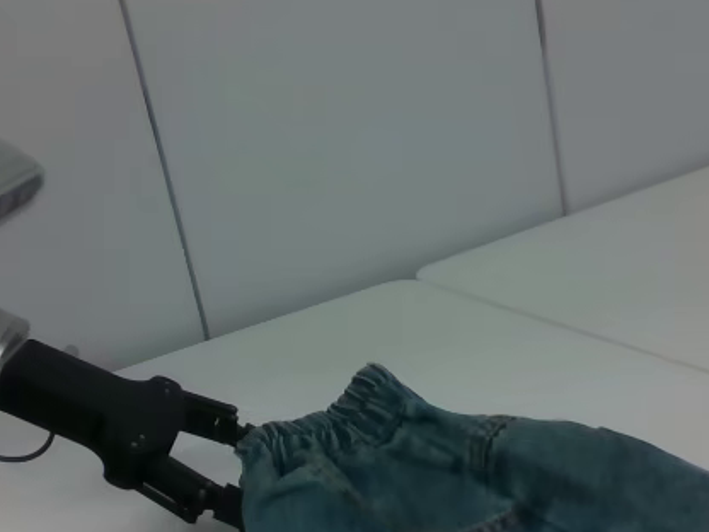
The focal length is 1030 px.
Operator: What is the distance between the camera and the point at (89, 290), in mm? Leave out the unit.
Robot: 862
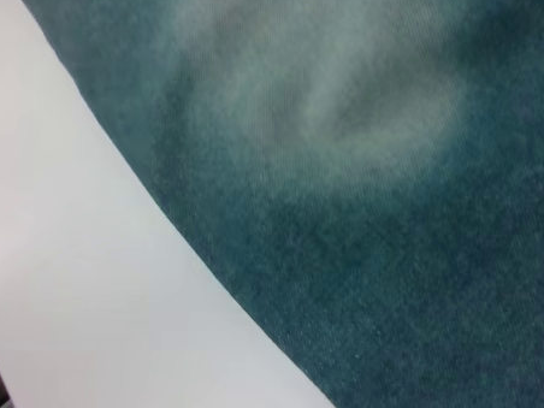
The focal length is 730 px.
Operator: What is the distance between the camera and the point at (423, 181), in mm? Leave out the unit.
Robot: 232
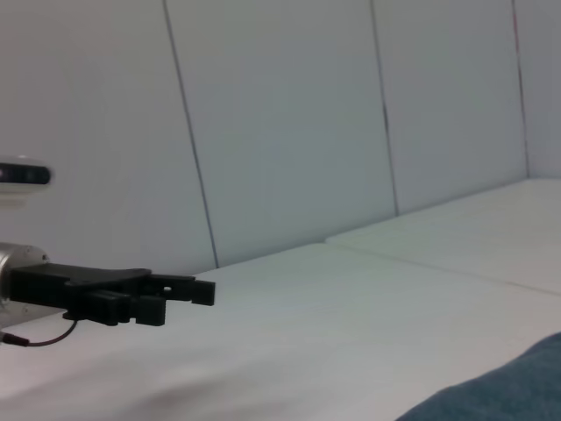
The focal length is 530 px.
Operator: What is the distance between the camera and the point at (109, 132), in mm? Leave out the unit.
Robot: 806
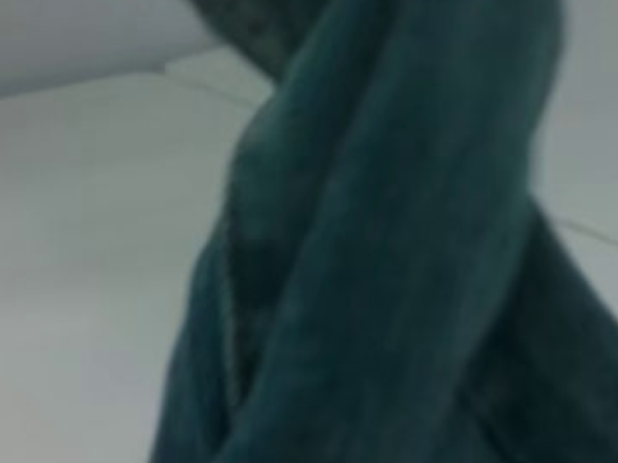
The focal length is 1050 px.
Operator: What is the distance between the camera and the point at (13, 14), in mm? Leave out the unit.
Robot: 747
